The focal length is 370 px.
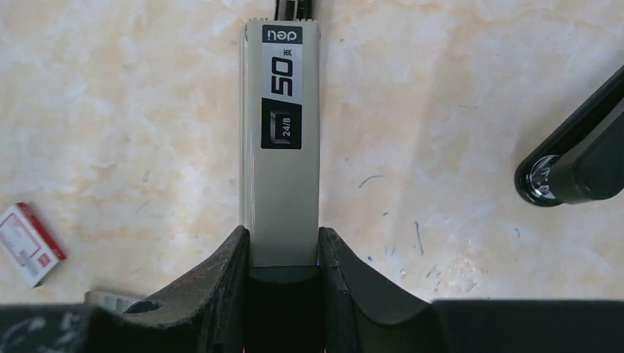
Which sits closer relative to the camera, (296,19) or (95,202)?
(296,19)

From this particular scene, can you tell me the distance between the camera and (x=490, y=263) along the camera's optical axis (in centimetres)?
26.5

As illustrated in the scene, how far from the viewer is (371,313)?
0.215ft

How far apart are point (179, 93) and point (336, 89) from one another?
13.1cm

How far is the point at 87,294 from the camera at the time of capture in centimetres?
31.6

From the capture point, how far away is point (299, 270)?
0.409 ft

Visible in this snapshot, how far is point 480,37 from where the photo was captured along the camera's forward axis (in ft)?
0.883

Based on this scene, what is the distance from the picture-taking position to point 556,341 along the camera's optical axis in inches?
1.28

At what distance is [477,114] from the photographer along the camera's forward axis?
10.57 inches

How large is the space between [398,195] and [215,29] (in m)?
0.198

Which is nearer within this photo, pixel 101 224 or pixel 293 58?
pixel 293 58

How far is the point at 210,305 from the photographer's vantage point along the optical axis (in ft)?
0.243

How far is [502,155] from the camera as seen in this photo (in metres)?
0.265

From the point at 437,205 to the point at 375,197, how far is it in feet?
0.146

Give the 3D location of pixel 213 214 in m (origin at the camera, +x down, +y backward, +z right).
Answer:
(0.031, -0.301, -0.080)

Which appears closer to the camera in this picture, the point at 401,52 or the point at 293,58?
the point at 293,58

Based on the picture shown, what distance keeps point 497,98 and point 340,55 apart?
4.59 inches

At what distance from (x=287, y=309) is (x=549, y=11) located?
0.894 ft

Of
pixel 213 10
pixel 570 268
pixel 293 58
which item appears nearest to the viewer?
pixel 293 58

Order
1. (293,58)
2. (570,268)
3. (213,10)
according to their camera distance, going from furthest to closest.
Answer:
(213,10)
(570,268)
(293,58)

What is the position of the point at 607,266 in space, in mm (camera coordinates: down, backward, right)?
(60, -253, 198)

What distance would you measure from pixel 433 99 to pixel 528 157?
0.076 m

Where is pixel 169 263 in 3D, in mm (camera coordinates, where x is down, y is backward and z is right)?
(73, -307, -120)
